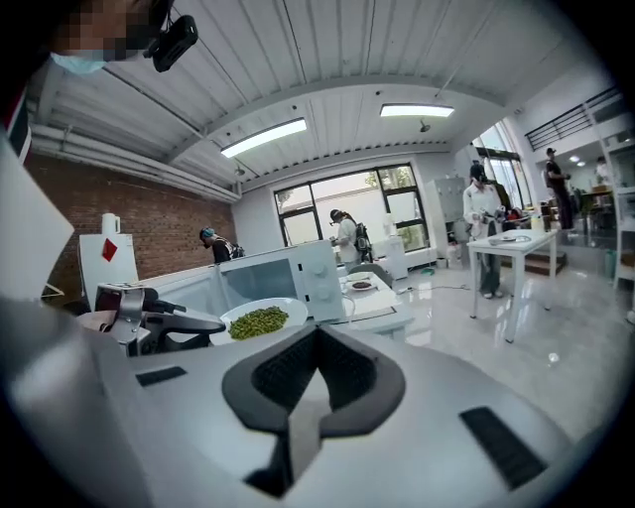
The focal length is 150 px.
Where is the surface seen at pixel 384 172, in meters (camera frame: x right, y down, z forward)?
(1.526, -1.792, 3.008)

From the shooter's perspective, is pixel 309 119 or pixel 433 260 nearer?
pixel 309 119

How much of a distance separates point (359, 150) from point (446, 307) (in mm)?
3157

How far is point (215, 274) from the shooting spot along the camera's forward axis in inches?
18.30

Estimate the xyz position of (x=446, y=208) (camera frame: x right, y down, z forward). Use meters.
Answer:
(2.434, -0.795, 2.244)

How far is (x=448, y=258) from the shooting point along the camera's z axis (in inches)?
87.08

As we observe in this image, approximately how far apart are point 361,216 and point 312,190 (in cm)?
127.8

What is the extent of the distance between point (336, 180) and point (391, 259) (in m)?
2.08

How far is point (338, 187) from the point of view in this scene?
126.52 inches

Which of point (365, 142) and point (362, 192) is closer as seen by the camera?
point (365, 142)

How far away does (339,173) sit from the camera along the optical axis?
314.2 cm

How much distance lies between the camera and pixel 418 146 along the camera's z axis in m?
2.54

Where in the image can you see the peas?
(258, 321)

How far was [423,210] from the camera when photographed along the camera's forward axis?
9.510 feet

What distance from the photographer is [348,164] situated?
2.94 m

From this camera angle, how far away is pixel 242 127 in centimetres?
156.4

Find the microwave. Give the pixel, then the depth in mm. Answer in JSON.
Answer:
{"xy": [298, 278], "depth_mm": 442}

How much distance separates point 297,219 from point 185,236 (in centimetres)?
227.9
